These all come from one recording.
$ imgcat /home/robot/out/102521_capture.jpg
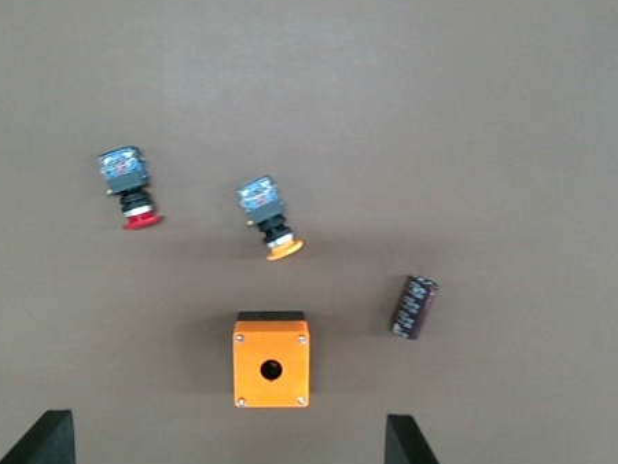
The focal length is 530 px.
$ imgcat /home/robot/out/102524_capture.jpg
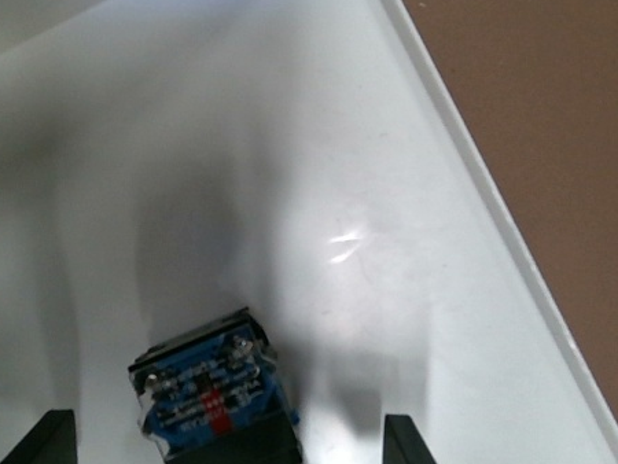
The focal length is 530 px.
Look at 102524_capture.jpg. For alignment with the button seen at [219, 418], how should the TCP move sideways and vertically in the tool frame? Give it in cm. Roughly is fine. 0 centimetres to the left, 2 centimetres up
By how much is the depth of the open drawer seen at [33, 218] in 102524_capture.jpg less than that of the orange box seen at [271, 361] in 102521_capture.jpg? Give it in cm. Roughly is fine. 36 centimetres
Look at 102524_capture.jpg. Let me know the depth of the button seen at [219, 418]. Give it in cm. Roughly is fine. ~13 centimetres
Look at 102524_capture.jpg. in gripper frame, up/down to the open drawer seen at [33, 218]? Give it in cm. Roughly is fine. 6 centimetres up
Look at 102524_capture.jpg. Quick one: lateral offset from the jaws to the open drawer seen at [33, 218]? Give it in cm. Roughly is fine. 6 centimetres to the left
